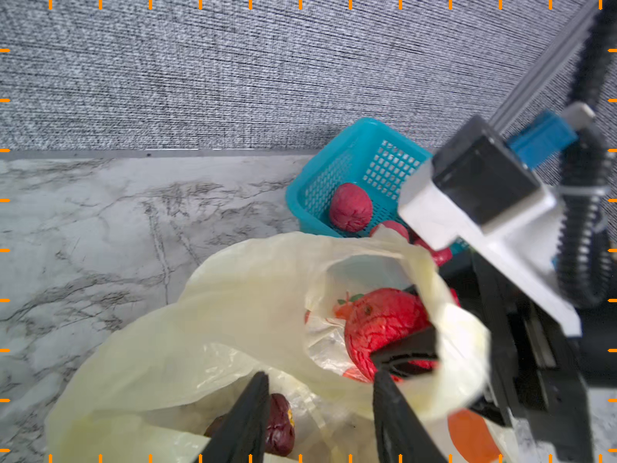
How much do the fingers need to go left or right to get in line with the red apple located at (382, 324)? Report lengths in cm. right: 3.9
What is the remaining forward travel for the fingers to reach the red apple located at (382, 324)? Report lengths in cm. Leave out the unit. 5.3
